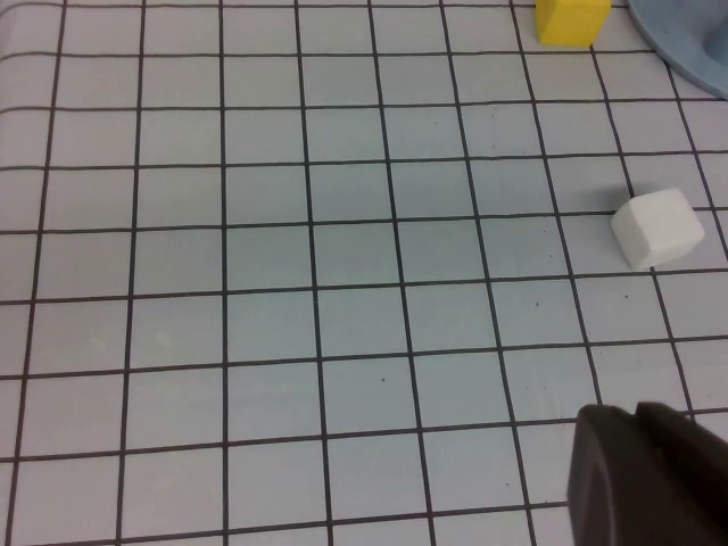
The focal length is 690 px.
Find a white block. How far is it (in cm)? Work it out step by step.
Location: (659, 228)
Opposite edges: (640, 196), (672, 260)
Span in pixels = √((672 - 640)² + (260 - 196)²) = 72 px
Real span ≈ 4.5 cm
Distance from the camera = focal length × real span / span in pixels = 690 × 4.5 / 72 = 43.1 cm
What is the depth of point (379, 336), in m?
0.40
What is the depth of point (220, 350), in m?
0.39
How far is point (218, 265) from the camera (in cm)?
41.1
